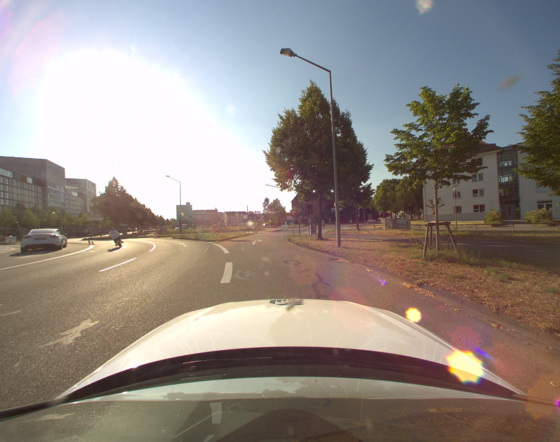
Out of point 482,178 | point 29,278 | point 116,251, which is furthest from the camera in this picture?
point 482,178

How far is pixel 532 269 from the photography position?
533 centimetres

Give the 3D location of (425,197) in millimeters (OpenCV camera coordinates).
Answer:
(28502, -4338, 42083)

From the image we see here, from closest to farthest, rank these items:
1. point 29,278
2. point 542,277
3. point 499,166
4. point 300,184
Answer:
point 542,277
point 29,278
point 300,184
point 499,166

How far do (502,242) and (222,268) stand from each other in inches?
493

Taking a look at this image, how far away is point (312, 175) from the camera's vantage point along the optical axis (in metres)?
12.8

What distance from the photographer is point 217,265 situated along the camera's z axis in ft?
26.0

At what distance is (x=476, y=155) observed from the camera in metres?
5.77

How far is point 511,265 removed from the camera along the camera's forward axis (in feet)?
19.0

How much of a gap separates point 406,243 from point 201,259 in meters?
10.3

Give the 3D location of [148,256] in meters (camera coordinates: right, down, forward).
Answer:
(-6.91, 1.87, 10.68)

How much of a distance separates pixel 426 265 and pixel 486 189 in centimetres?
4323

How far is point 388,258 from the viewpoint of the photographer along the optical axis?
7246 mm

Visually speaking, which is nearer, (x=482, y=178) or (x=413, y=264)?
(x=413, y=264)

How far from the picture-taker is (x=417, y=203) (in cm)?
7342

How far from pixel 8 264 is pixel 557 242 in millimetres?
23987

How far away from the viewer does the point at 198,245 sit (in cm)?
1691

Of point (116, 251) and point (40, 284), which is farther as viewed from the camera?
point (116, 251)

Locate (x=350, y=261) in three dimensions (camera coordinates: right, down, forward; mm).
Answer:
(2449, 1501, 7680)

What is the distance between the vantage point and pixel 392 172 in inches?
292

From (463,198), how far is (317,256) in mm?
42775

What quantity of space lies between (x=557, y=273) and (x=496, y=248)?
4.07 meters

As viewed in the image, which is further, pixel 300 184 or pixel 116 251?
pixel 300 184
